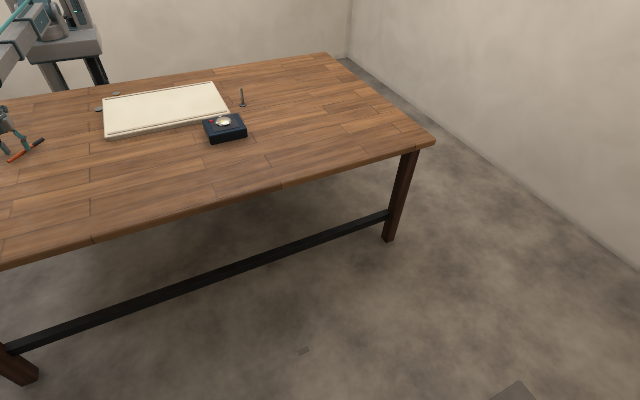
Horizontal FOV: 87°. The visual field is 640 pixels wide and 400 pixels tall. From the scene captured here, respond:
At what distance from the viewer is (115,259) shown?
5.980 feet

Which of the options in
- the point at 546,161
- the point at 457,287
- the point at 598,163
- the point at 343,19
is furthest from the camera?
the point at 343,19

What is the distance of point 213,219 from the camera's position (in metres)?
2.057

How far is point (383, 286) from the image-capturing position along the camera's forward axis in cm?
176.0

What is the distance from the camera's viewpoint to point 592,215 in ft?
6.625

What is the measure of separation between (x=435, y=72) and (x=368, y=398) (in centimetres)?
249.4

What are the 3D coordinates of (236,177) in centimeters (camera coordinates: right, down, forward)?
(-31.0, -8.4, 124.7)

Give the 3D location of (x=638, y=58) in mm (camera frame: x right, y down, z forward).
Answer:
(1542, -685, 1625)

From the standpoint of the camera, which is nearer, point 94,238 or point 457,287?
point 94,238

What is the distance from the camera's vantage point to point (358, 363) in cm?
147.7

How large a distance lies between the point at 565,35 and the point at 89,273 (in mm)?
2891

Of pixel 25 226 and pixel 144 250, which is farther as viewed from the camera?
pixel 144 250

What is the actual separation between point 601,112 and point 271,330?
208.3 cm

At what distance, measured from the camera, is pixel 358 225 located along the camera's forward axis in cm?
176.1

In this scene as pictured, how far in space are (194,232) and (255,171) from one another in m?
0.909

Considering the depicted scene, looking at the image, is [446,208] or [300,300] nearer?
[300,300]

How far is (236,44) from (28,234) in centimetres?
284.2

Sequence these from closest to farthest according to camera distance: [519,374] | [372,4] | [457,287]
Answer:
[519,374] → [457,287] → [372,4]

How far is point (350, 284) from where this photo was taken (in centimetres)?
176.2

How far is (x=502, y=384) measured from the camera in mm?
1435

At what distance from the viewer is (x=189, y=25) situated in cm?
304.9

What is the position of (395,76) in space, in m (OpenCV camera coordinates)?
(0.742, -1.214, 3.299)

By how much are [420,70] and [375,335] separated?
234.9 centimetres
